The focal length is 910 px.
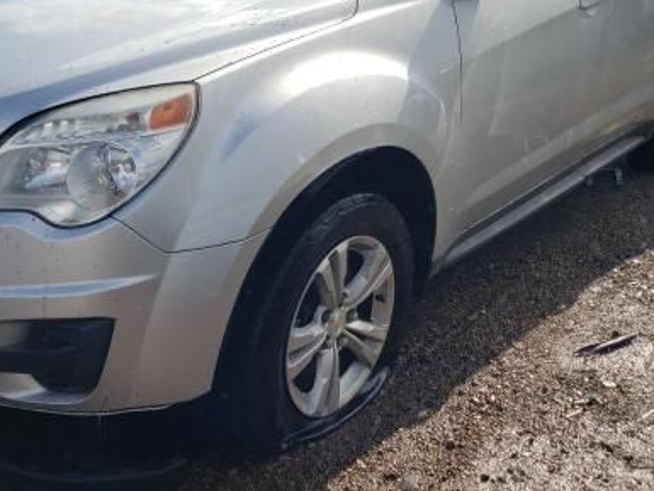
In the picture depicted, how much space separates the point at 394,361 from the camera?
9.87 feet

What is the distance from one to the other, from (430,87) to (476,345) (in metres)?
1.09

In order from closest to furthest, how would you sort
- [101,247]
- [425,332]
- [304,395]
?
[101,247], [304,395], [425,332]

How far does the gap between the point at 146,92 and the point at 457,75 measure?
114 cm

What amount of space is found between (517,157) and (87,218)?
184 cm

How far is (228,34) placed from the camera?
89.7 inches

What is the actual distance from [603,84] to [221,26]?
2.09 m

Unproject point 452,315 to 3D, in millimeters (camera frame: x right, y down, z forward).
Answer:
(485, 268, 3589)

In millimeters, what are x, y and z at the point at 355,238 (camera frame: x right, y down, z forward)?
(80, -20, 2579)

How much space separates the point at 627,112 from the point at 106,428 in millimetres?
3005

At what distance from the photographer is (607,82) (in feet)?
12.7

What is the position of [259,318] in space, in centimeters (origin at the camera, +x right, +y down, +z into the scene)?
(-17, 18, 230)

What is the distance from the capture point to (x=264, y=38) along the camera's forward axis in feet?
7.56

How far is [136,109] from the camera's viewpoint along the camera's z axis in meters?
2.04

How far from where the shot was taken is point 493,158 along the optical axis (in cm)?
316

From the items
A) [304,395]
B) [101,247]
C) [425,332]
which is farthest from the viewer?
[425,332]

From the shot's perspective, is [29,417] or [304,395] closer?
[29,417]

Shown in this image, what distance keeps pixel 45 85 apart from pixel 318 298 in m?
0.97

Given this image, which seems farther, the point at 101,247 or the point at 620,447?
the point at 620,447

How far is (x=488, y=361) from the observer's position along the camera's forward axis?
3283 mm

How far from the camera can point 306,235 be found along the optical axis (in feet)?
7.81

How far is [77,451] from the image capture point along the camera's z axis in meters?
2.16
